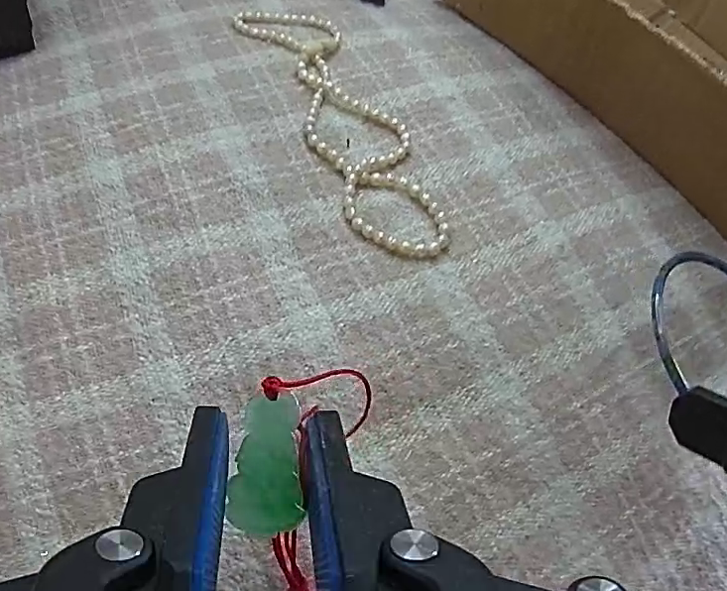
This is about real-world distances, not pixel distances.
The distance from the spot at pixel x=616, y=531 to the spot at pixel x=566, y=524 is 1.9 centimeters.
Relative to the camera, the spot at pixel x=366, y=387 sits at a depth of 17.5 centimeters.
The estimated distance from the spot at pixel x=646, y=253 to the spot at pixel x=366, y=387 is 12.9 centimeters.
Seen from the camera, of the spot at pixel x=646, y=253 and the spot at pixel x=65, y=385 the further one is the spot at pixel x=646, y=253.
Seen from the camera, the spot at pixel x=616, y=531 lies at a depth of 16.8 centimeters.
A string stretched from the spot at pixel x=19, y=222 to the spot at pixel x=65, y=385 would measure 6.3 centimeters.
